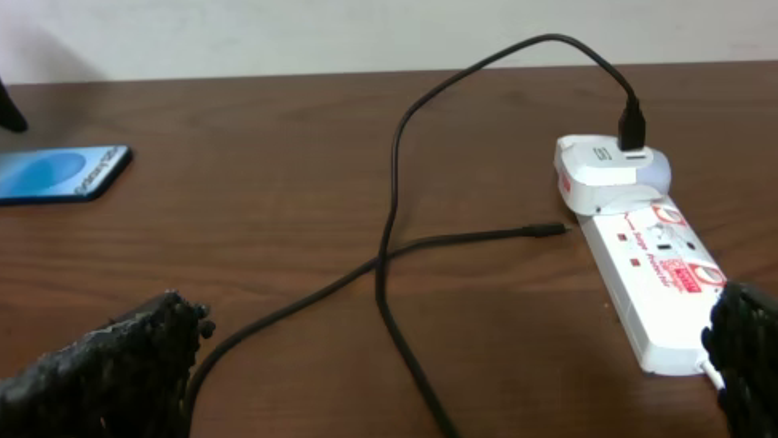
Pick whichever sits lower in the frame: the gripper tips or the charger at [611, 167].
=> the gripper tips
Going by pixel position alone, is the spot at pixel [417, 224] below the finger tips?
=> no
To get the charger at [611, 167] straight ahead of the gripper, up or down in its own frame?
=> down
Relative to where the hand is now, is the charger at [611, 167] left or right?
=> right
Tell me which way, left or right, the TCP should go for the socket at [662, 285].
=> right
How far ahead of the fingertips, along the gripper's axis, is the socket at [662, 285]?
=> 16.0cm
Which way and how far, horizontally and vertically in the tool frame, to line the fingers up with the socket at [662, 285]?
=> right: 12.2cm, then down: 11.6cm
